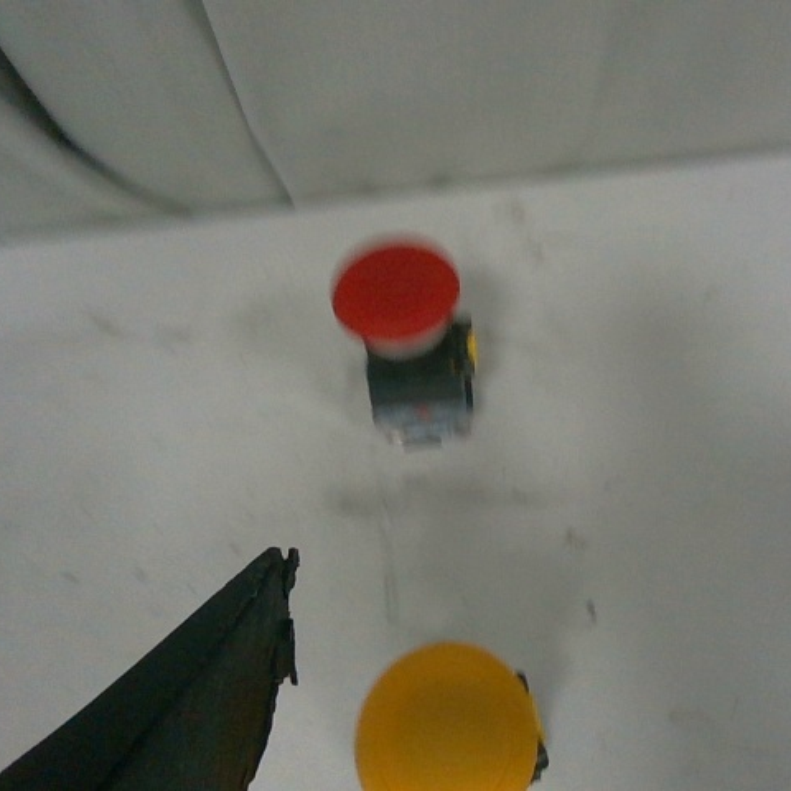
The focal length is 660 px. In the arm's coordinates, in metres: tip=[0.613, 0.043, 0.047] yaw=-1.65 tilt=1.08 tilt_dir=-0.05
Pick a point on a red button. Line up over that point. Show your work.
Red button: pixel (401, 330)
Where the gripper would land: (524, 679)
Offset right in the picture ≈ -0.032 m
Offset up in the picture ≈ 0.076 m
Picture right, in the arm's axes = (cos(yaw), sin(yaw)) = (cos(-1.65), sin(-1.65)) = (-0.079, -0.997)
Picture up, in the arm's axes = (-sin(yaw), cos(yaw)) = (0.997, -0.079)
Move = offset right × picture right + offset up × picture up = -0.032 × (-0.079, -0.997) + 0.076 × (0.997, -0.079) = (0.078, 0.026) m
Target = tip + move = (0.613, 0.043) + (0.078, 0.026) = (0.691, 0.069) m
Distance to move = √(0.078² + 0.026²) = 0.082 m
Lined up to begin with (within 0.02 m)? 0.082 ≥ 0.02, so no
